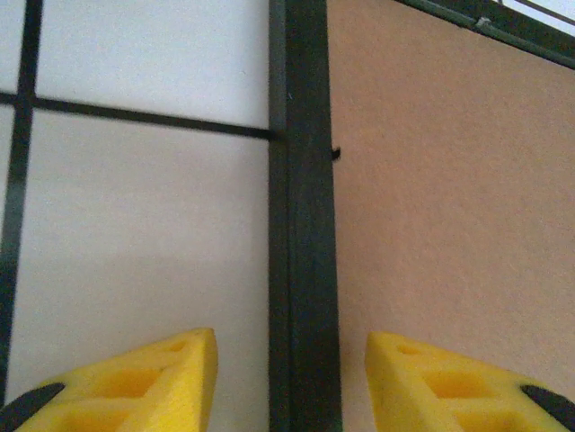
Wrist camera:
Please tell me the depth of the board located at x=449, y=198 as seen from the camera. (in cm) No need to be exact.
It's roughly 14 cm from the lens.
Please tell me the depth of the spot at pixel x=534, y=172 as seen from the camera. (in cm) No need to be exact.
It's roughly 17 cm from the lens.
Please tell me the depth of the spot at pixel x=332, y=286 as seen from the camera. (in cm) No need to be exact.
It's roughly 10 cm from the lens.
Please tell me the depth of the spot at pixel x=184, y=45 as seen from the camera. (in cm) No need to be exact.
It's roughly 11 cm from the lens.
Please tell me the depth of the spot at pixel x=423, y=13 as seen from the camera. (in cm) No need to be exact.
It's roughly 16 cm from the lens.
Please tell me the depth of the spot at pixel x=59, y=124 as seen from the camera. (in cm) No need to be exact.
It's roughly 9 cm from the lens.
